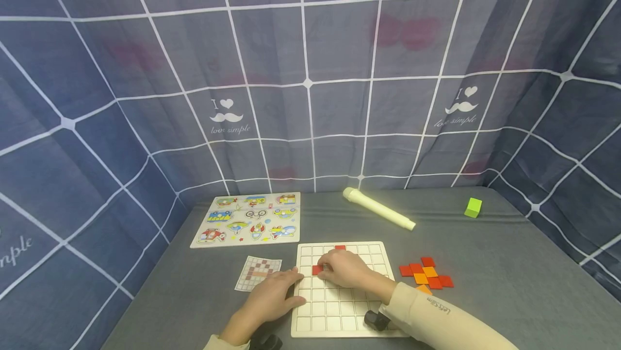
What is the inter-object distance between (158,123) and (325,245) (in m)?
0.565

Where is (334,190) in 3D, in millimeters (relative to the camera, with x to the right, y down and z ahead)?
(74, 62, 785)

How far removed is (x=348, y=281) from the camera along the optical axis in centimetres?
42.8

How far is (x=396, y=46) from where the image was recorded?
1.657ft

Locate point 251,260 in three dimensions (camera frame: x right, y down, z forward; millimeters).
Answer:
(-154, 238, 559)

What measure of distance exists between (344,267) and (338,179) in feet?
1.203

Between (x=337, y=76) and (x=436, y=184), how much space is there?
507 mm

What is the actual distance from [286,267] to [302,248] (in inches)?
2.65

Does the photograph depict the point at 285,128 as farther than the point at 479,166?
No

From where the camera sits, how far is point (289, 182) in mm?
772

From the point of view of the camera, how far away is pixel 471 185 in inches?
30.08

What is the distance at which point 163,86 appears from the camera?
0.525m

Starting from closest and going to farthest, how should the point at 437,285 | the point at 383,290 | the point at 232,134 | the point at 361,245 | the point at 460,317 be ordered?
the point at 460,317 < the point at 383,290 < the point at 437,285 < the point at 361,245 < the point at 232,134

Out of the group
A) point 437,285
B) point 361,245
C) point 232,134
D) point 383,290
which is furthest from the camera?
point 232,134

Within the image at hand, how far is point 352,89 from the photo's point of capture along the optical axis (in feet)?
1.841

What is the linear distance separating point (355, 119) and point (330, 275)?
0.432m

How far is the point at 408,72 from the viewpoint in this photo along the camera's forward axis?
0.535 m

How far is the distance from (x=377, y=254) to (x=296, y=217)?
254 mm

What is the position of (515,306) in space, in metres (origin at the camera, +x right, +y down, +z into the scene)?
(0.398, 0.286, 0.440)

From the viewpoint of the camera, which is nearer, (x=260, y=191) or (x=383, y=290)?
(x=383, y=290)

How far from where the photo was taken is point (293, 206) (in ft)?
2.363

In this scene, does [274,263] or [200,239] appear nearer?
[274,263]

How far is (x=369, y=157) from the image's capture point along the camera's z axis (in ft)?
2.270
